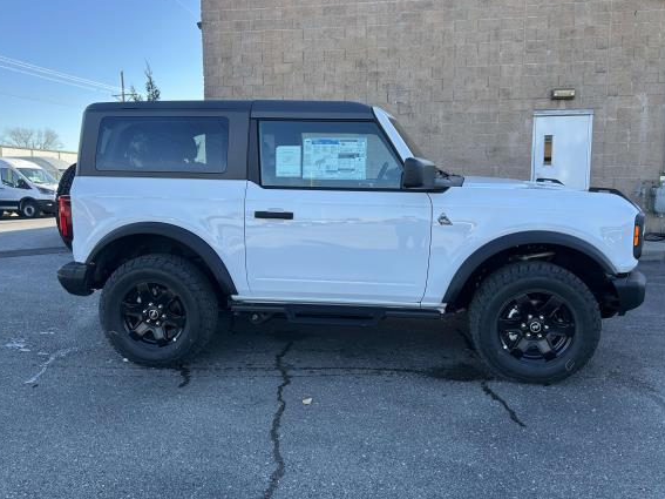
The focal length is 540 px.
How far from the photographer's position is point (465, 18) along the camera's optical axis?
10415 mm

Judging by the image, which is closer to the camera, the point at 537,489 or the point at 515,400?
the point at 537,489

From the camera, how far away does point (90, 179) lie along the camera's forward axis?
418cm

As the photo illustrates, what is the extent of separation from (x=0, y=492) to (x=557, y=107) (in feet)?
34.3

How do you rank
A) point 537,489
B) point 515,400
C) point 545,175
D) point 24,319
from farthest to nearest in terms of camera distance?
point 545,175 → point 24,319 → point 515,400 → point 537,489

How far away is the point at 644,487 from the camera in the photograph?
266 cm

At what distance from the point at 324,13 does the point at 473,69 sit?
3175mm

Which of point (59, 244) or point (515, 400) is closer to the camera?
point (515, 400)

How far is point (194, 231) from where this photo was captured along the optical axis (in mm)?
4048

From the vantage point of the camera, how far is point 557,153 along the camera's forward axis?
413 inches

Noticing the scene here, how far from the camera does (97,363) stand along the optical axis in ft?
14.5

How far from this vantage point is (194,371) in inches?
165

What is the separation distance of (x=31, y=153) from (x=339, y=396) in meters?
44.3

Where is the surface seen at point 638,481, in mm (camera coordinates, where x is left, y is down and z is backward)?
(-1548, 1174, -2711)

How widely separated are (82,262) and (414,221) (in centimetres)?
259

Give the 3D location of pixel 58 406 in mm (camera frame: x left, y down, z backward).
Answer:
(1816, 1041, -3610)

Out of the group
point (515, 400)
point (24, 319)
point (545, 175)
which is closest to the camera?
point (515, 400)

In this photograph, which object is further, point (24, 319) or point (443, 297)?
point (24, 319)

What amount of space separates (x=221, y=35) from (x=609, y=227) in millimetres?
9590

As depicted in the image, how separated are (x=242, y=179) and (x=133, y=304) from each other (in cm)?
132

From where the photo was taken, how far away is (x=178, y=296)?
13.5 ft

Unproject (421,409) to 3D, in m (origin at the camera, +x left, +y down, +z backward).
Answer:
(-0.58, 1.04, -3.53)

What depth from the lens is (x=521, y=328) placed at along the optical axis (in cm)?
391
